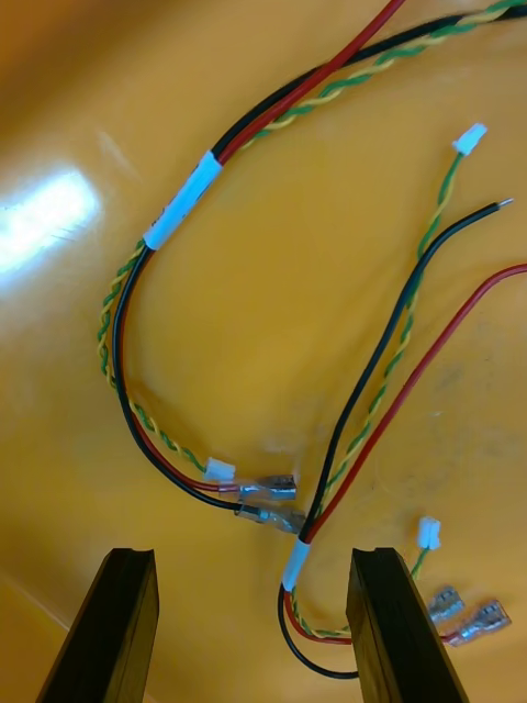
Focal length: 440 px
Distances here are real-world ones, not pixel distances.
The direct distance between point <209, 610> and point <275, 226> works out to 5.3 inches.
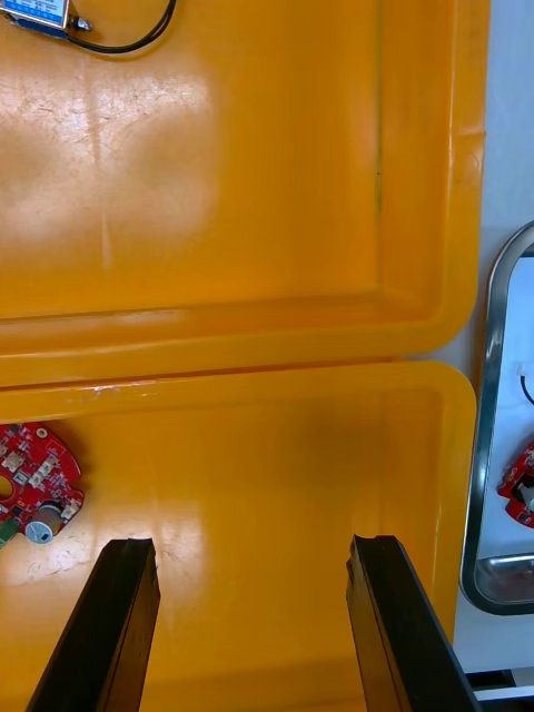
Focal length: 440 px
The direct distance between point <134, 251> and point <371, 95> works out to 6.0 inches.
